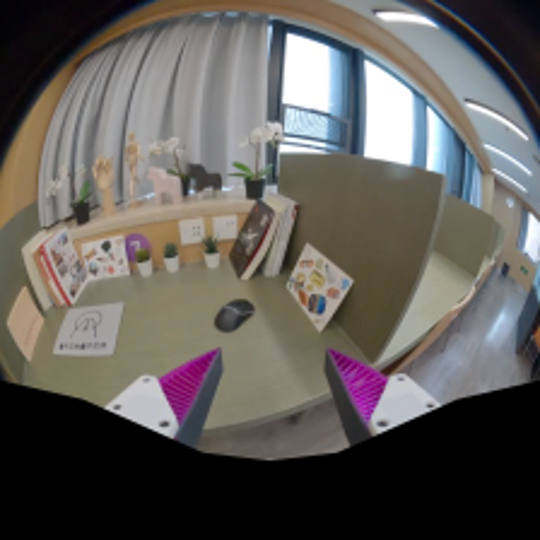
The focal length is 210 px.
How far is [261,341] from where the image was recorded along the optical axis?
1.481 ft

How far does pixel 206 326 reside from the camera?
18.79 inches

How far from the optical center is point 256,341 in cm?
45.1

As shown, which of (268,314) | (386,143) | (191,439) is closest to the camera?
(191,439)

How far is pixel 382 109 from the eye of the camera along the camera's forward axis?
1.22m

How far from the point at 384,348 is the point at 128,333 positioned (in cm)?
58.9

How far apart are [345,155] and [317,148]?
1.07 m

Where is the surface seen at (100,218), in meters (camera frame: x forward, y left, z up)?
(0.589, 0.655, 0.196)

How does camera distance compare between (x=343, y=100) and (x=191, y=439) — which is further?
(x=343, y=100)

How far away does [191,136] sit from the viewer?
0.80m

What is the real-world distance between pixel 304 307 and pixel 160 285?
0.45m

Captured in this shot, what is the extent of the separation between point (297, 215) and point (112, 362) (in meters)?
0.64

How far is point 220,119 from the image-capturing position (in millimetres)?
831

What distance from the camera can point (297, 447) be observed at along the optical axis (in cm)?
73.4

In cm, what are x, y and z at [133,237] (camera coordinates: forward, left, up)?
(61.7, 47.5, 11.1)

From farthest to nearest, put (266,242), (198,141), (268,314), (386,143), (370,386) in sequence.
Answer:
(386,143)
(198,141)
(266,242)
(268,314)
(370,386)

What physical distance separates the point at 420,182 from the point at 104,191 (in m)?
0.89

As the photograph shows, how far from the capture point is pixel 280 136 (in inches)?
23.22

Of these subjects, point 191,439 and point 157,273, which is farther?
point 157,273

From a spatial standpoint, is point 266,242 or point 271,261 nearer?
point 266,242

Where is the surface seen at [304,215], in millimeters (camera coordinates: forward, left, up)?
(579, -98, 151)

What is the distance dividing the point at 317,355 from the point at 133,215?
0.69 m

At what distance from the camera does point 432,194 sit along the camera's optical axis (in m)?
0.22
